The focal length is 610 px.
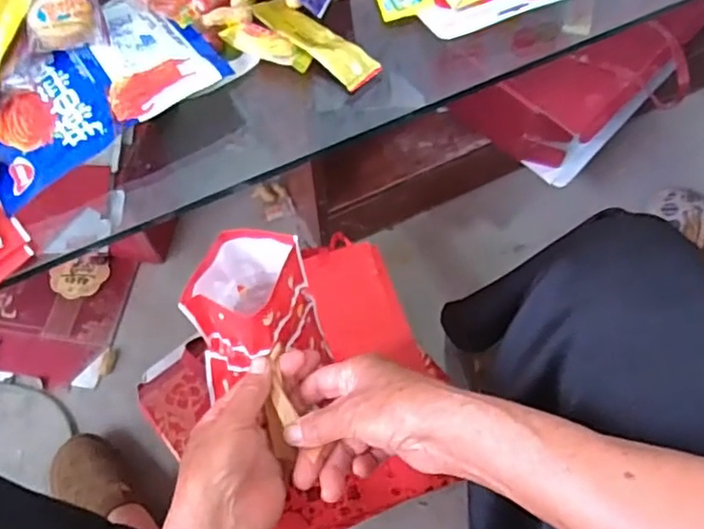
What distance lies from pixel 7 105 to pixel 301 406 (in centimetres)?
29.8

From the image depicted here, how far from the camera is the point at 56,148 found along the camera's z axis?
398 mm

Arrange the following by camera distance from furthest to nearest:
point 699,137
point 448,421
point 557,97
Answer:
1. point 699,137
2. point 557,97
3. point 448,421

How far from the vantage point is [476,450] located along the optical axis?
332 mm

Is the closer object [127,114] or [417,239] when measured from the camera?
[127,114]

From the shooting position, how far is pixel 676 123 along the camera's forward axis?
100.3 cm

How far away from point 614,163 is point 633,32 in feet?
0.83

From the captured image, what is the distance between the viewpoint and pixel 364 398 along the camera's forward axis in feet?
1.23

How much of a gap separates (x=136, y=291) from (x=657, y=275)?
73.3cm

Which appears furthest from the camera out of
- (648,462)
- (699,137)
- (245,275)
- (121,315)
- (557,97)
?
(699,137)

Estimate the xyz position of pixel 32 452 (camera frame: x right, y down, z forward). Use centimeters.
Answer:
(-42.6, 25.0, 80.3)

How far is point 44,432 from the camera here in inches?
31.96

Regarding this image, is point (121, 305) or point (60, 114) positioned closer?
point (60, 114)

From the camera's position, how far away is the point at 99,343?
852 mm

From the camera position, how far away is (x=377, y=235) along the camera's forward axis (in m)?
0.90

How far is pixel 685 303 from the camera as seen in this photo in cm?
32.7

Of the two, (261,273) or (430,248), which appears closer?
(261,273)

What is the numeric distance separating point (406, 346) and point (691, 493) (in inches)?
14.44

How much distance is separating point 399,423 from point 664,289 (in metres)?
0.16

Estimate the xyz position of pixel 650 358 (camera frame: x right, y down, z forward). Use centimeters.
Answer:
(16.1, 5.1, 33.0)

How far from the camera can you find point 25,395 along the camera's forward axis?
0.83 meters

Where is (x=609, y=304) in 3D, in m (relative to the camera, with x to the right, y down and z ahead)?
(0.144, 0.023, 0.342)

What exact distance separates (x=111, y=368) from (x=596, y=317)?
695 mm
